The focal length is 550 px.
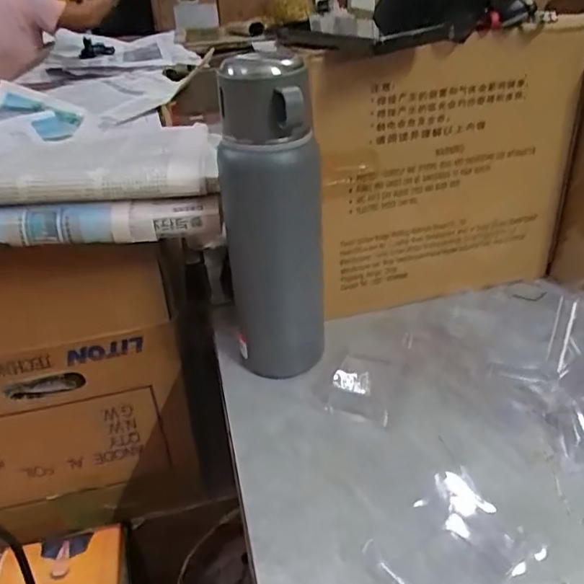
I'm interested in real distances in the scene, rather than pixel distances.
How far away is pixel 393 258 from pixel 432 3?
0.798 ft

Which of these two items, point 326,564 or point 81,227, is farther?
point 81,227

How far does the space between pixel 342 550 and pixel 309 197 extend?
258 mm

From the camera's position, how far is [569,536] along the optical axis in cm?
36.8

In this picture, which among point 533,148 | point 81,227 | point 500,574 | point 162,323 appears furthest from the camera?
point 162,323

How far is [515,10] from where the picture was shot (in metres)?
0.478

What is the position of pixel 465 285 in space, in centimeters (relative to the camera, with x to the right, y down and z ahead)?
(19.7, -0.8, 63.0)

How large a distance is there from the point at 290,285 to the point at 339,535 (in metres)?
0.224

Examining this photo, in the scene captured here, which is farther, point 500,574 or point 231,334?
point 231,334

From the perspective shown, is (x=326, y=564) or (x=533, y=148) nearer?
(x=326, y=564)

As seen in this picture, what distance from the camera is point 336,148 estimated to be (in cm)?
50.9

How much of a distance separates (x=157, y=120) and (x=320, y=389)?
63.2 centimetres

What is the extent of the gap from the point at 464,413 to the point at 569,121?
0.319 m

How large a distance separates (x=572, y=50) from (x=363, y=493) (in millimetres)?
435

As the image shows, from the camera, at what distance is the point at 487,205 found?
23.15 inches

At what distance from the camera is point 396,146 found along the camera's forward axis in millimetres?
529

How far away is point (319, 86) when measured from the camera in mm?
487

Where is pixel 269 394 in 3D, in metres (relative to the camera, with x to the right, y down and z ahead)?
(-0.021, 0.094, 0.512)

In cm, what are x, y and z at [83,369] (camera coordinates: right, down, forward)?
(-24.5, 9.1, 65.2)

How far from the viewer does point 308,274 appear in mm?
502

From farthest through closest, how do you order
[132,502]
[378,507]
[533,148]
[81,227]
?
[132,502] > [533,148] > [81,227] > [378,507]

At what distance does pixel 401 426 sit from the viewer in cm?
46.6

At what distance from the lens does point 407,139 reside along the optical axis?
0.526 meters
